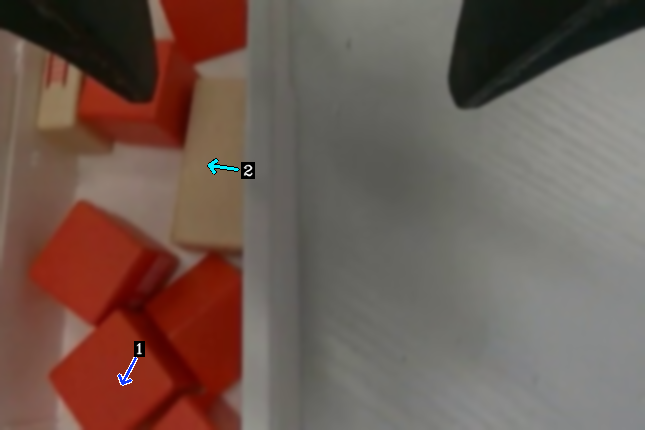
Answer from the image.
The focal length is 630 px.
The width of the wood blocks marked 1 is 36 millimeters.
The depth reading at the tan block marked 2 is 218 millimeters.
